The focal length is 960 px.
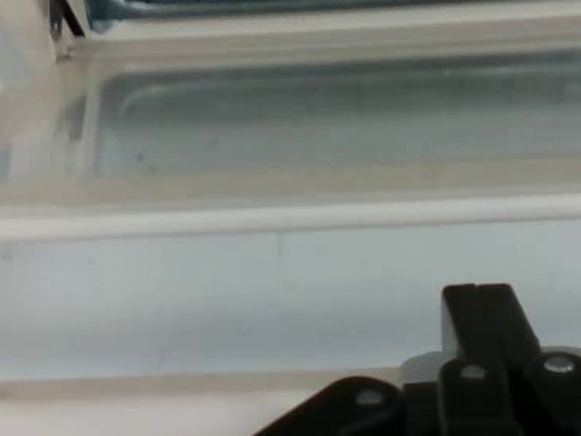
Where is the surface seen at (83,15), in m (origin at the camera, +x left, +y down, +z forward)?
(0.090, -0.088, 0.427)

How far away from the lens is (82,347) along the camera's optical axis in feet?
1.409

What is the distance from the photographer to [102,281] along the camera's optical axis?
0.443 m

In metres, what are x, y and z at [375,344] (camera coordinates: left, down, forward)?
(-0.037, 0.054, 0.413)

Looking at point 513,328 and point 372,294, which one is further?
point 372,294

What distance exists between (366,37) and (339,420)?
0.304m

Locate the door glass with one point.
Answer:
(458, 112)

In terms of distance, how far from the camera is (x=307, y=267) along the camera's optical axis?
1.425 ft

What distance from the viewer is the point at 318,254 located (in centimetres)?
43.6

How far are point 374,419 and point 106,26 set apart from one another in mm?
337

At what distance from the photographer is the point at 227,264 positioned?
44.0cm

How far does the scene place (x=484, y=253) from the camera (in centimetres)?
42.7

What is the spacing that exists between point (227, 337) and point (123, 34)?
14.3 centimetres

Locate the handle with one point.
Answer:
(107, 425)

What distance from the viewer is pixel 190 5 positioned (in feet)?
1.460

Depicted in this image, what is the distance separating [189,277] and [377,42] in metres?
0.134

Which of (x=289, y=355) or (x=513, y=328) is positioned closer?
(x=513, y=328)

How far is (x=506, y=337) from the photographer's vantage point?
0.544ft
